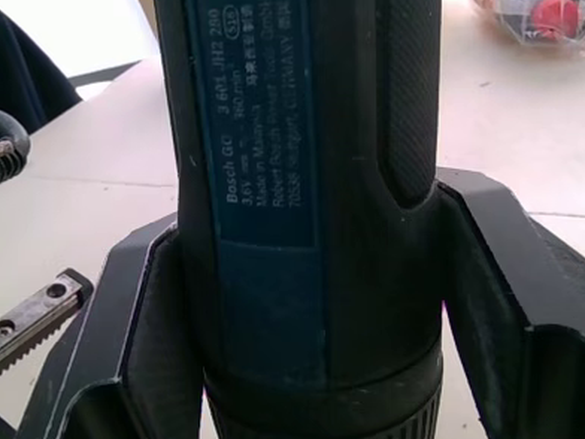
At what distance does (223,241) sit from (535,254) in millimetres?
37

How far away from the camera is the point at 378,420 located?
83 mm

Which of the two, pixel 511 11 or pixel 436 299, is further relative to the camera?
pixel 511 11

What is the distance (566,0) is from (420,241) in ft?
1.356

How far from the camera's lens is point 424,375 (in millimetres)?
85

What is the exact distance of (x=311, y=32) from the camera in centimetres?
6.1

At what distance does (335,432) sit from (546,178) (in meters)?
0.282

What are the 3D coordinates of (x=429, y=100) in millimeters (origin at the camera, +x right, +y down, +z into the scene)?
(16, -14, 70)

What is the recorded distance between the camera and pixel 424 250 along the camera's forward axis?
0.254 feet

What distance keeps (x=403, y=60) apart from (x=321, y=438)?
52 mm

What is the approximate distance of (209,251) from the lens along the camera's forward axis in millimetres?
76

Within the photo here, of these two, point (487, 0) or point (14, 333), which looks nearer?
point (14, 333)

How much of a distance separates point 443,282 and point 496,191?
0.048ft

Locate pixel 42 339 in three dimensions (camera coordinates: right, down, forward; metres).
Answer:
(-0.074, 0.036, 0.169)

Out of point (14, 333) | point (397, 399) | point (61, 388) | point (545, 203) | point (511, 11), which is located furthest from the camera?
point (511, 11)

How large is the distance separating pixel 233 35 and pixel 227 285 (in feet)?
0.105

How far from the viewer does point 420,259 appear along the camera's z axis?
0.254 ft

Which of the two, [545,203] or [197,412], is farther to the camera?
[545,203]

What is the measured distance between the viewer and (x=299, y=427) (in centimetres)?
8.2

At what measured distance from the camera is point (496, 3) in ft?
1.530

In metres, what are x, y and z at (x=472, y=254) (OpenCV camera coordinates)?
(0.021, 0.004, 0.071)

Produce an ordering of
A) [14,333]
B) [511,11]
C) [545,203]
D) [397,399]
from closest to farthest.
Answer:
[397,399] < [14,333] < [545,203] < [511,11]

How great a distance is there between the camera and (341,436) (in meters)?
0.082
